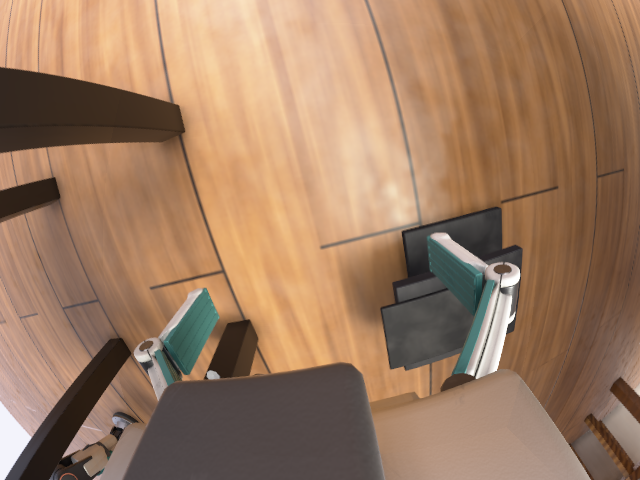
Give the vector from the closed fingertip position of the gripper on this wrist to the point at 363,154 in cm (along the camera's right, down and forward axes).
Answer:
(5.5, -13.1, 15.7)

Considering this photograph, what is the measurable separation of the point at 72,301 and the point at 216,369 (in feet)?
1.249

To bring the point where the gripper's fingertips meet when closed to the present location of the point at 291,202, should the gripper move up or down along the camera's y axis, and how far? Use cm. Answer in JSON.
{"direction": "up", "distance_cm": 7.2}

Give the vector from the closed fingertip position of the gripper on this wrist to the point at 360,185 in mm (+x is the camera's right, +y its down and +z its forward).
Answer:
(53, -93, 169)

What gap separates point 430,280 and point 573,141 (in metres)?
0.395

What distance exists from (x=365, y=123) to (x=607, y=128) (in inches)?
20.93

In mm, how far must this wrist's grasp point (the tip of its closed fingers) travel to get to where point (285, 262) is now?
204

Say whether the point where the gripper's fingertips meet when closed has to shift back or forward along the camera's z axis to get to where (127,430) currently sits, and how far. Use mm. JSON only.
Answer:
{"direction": "back", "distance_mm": 125}

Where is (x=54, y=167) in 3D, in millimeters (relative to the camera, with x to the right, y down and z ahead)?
(-455, -124, 306)

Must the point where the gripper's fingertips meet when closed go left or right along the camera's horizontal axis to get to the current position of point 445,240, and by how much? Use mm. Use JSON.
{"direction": "right", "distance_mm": 74}

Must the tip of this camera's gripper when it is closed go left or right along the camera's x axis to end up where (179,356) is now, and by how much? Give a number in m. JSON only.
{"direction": "left", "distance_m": 0.071}

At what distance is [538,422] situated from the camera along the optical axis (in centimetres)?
3.0

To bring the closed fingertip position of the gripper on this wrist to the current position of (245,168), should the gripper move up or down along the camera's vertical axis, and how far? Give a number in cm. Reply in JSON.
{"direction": "up", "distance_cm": 11.4}

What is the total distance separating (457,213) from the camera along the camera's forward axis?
13.98 inches

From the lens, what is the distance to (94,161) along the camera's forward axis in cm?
31.1

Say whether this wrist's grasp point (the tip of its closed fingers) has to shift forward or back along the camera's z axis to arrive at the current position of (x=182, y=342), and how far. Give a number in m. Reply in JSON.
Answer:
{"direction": "back", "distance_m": 0.044}

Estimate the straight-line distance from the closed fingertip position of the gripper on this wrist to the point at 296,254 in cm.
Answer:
19.8

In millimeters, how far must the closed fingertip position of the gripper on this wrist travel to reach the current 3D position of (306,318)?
246

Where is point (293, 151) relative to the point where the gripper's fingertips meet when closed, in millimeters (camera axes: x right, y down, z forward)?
(-31, -133, 154)

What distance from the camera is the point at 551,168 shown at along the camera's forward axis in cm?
33.4
